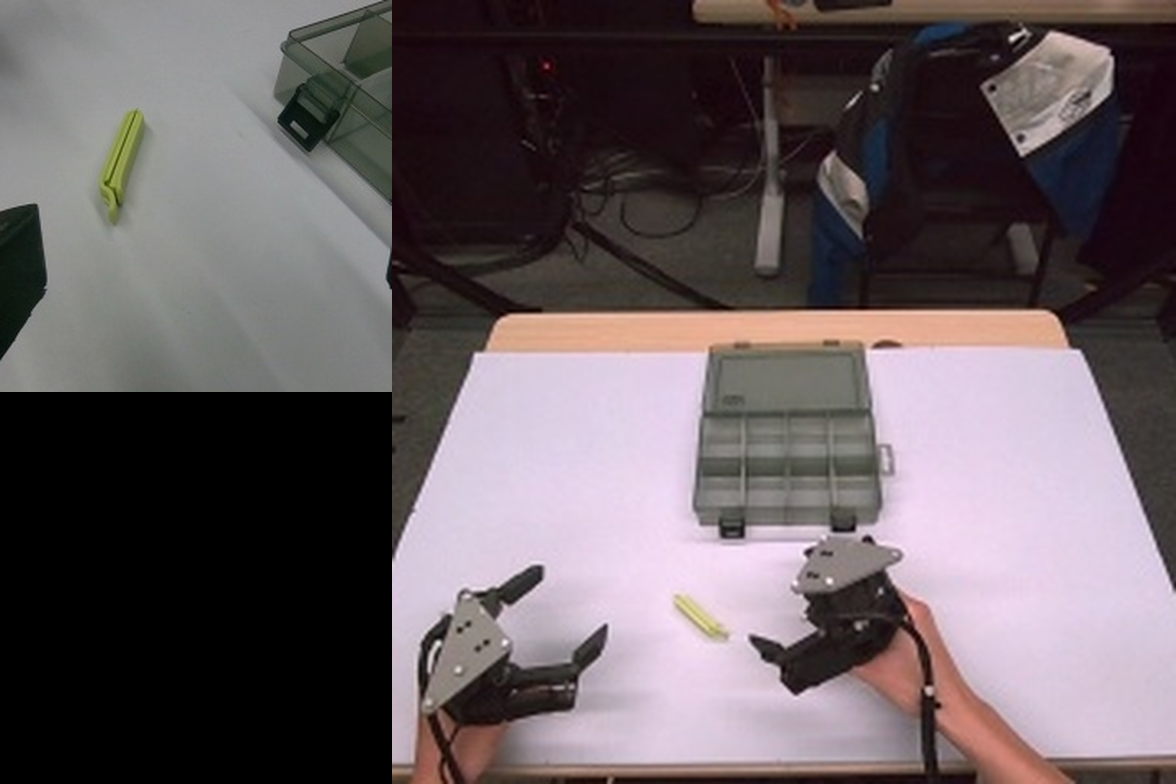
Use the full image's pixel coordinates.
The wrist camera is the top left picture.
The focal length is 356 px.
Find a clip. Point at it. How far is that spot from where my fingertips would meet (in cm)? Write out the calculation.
Where the fingertips would meet: at (213, 216), depth: about 11.2 cm
Clip: at (121, 159), depth: about 17.3 cm
Forward = object depth - fingertip depth = 17.3 - 11.2 = 6.1 cm
Right of the fingertips: about -4.0 cm
Down from the fingertips: about -2.4 cm
Straight-line distance = sqrt(forward^2 + right^2 + down^2) = sqrt(6.1^2 + (-4.0)^2 + (-2.4)^2) = 7.7 cm
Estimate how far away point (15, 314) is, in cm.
7.5
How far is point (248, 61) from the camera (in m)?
0.24
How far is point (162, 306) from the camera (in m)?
0.14
